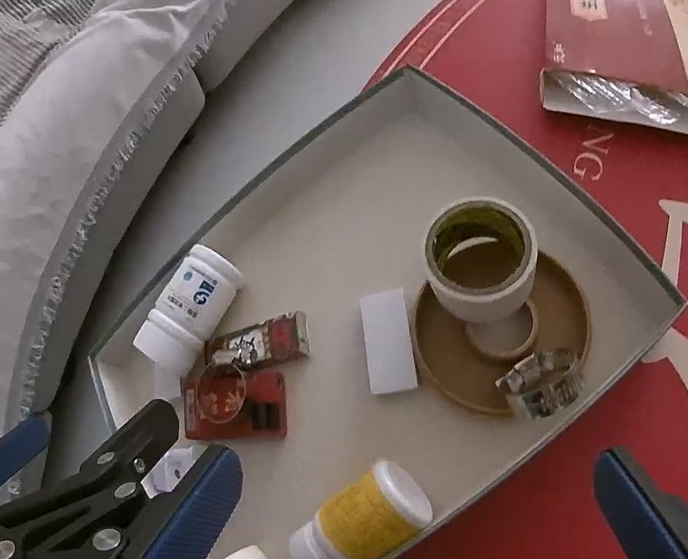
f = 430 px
> Which of the two, the yellow-labelled bottle near (361,523) or the surface at (631,197), is further from the camera?
surface at (631,197)
> How far into the scene is the surface at (277,194), counting from the camera? I need it in millimetres. Leave out the unit.
263
> How far off is the surface at (304,214) from whoever took this picture? I need it in millimetres. Leave out the unit.
265
> Identify the one closer to the camera: the surface at (420,420) or the surface at (163,138).
surface at (420,420)
